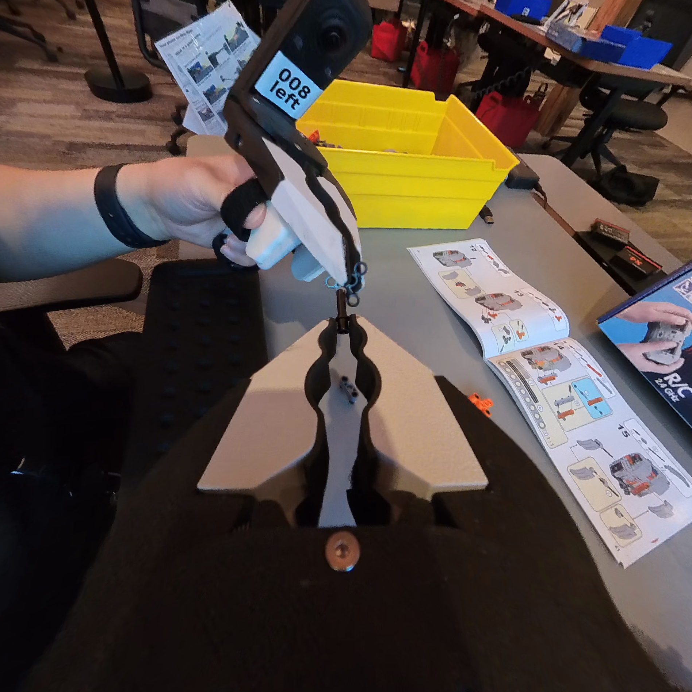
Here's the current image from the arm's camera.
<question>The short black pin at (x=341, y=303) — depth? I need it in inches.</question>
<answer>6.0 in.</answer>
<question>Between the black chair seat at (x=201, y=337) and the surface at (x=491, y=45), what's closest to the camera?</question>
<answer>The black chair seat at (x=201, y=337).</answer>
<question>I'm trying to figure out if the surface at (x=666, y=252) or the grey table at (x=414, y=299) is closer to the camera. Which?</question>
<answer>The grey table at (x=414, y=299).</answer>
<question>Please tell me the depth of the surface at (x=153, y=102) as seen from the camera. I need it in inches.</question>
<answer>79.4 in.</answer>
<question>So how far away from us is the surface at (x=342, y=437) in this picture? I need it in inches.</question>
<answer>9.5 in.</answer>
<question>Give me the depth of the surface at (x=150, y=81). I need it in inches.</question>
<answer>86.6 in.</answer>
